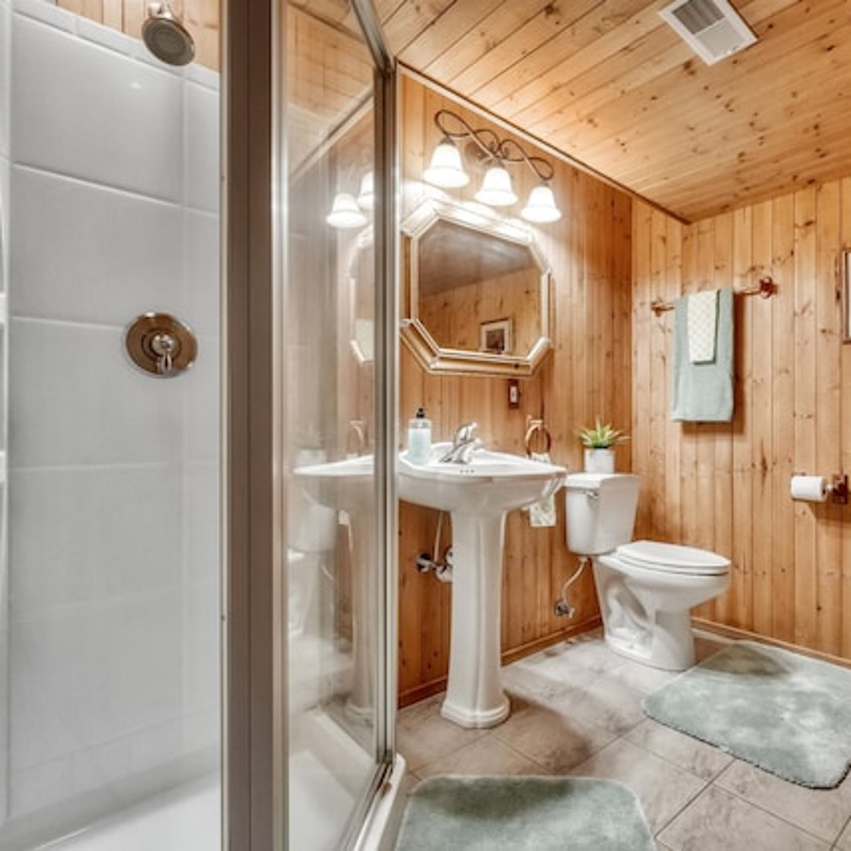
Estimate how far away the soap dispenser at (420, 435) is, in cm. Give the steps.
Edges: (420, 407), (418, 464)
Actual size ≈ 18.8 cm
Apparent size = √((420 − 418)² + (464 − 407)²) = 57 px
Focal length ≈ 520 px
Distance from the camera = focal length × actual size ÷ apparent size = 520 × 18.8 ÷ 57 = 171.5 cm
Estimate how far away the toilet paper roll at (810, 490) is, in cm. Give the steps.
Edges: (789, 488), (826, 488)
Actual size ≈ 15.4 cm
Apparent size = 826 − 789 = 37 px
Distance from the camera = focal length × actual size ÷ apparent size = 520 × 15.4 ÷ 37 = 216.4 cm
